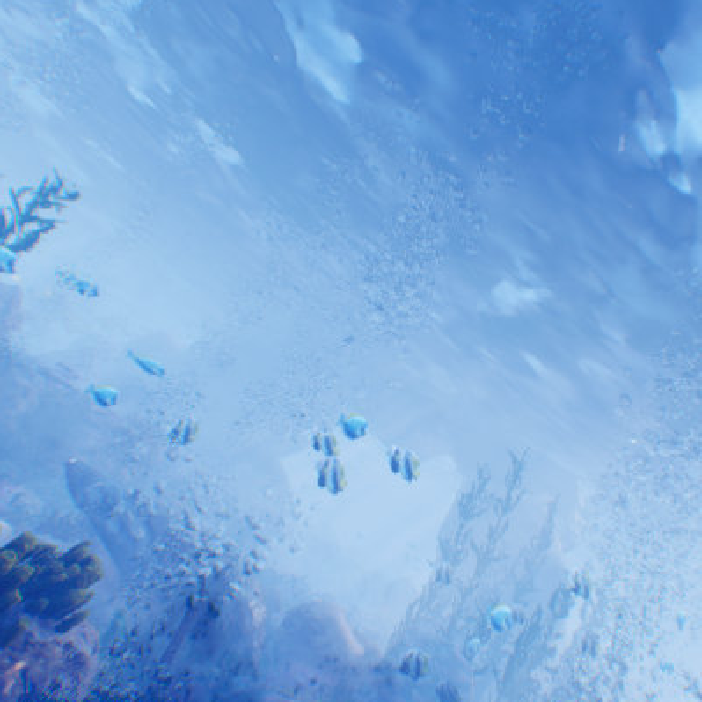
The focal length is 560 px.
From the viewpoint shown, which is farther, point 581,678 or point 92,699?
point 581,678

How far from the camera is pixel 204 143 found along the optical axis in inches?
878

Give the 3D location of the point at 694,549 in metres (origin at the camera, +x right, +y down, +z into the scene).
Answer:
(19.75, 11.45, 29.56)

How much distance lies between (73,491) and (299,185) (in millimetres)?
12520

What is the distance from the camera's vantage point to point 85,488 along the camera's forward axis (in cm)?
1249

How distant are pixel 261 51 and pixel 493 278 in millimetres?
9317

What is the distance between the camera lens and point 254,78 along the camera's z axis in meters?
16.9

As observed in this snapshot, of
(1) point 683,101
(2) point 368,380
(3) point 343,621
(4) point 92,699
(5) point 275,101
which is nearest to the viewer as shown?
(4) point 92,699

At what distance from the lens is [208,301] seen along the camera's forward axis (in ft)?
147

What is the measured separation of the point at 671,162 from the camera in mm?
10589

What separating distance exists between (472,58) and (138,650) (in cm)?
1321

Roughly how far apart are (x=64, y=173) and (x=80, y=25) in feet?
60.0

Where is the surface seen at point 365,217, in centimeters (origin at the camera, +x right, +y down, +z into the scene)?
(62, -464, 1983)

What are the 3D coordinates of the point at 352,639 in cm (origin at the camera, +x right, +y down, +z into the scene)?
(12, 686, 1337)

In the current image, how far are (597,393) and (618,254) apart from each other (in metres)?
8.52

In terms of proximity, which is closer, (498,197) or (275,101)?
(498,197)

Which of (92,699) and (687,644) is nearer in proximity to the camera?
(92,699)

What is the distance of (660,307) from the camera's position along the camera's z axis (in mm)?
14319

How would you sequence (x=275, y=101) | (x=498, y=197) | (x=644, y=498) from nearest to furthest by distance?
(x=498, y=197), (x=275, y=101), (x=644, y=498)

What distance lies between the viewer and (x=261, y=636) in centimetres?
1208

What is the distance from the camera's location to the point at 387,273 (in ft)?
73.9

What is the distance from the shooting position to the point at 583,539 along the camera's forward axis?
4261 cm

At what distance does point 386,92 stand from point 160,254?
2959cm
